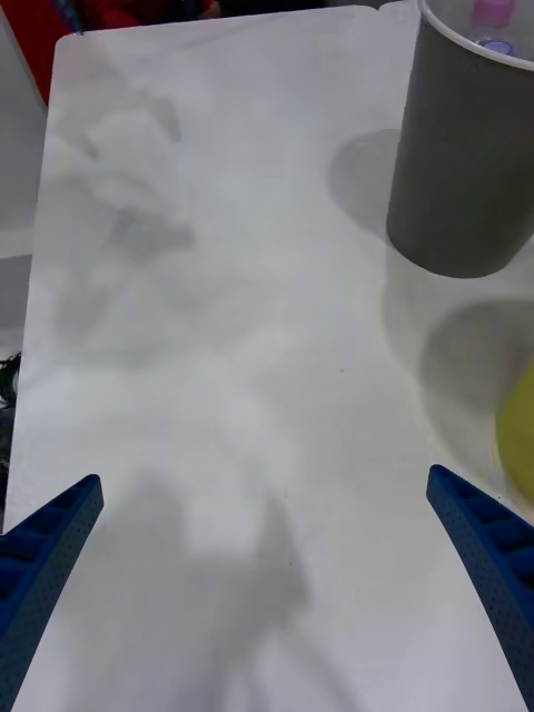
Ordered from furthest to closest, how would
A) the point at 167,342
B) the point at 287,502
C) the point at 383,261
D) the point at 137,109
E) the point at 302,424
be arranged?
the point at 137,109 > the point at 383,261 > the point at 167,342 > the point at 302,424 > the point at 287,502

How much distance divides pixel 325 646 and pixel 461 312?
0.343 meters

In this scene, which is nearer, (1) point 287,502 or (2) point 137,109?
(1) point 287,502

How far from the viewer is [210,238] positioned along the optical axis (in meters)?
0.522

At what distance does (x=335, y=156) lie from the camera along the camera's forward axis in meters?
0.601

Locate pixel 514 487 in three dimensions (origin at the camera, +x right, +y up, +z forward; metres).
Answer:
(0.216, -0.110, 0.371)

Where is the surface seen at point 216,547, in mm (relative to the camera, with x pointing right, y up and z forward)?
(-37, -151, 349)

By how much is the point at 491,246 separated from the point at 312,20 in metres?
0.651

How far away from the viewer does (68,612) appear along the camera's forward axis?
323 mm

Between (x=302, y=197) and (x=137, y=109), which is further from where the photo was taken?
(x=137, y=109)

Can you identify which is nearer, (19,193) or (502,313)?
(502,313)

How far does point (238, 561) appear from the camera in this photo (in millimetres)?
344

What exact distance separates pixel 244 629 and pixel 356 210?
46.4 centimetres

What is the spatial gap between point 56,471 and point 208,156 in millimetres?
453

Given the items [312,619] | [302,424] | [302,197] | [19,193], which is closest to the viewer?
[312,619]

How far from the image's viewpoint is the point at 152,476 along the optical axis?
1.236 feet

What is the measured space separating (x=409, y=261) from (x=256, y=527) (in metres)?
0.336

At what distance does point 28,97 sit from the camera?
2.974 feet

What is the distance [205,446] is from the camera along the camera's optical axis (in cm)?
39.1

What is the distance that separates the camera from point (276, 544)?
351mm

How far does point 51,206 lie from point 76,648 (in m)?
0.482

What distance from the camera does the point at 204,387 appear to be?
16.60 inches

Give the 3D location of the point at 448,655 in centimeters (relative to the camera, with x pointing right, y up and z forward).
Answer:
(13.5, -21.5, 31.2)
